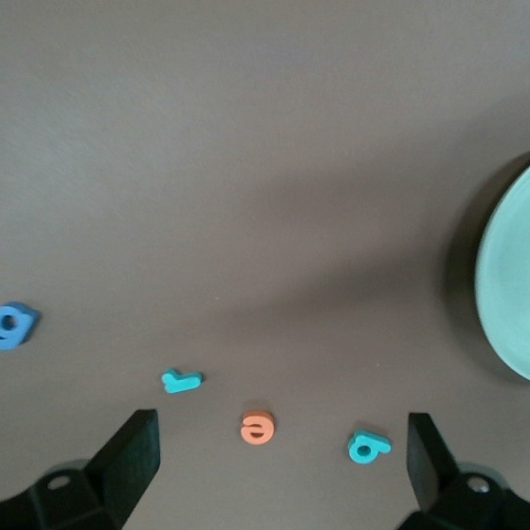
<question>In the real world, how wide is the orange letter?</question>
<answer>Roughly 24 mm</answer>
